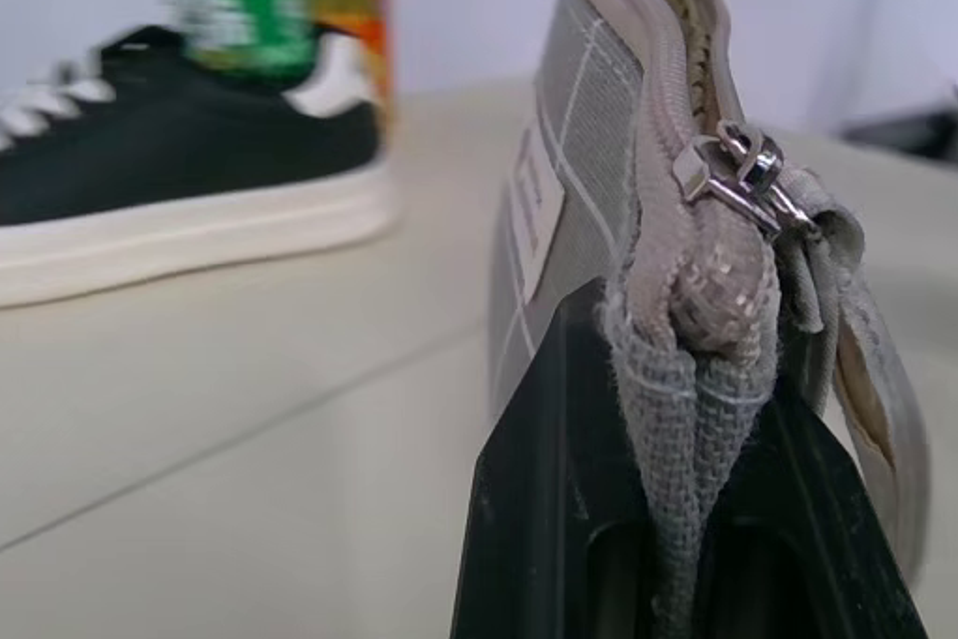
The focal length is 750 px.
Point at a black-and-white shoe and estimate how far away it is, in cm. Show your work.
Pixel: (188, 192)
Edges: (140, 31), (185, 269)
Size in pixels = √((185 − 140)² + (269 − 31)²) = 242 px
True size ≈ 12.1 cm
Depth = focal length × true size ÷ size in pixels = 750 × 12.1 ÷ 242 = 37.5 cm
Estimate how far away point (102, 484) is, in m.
0.236
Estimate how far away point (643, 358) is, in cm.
6.0
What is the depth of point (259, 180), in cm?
36.8
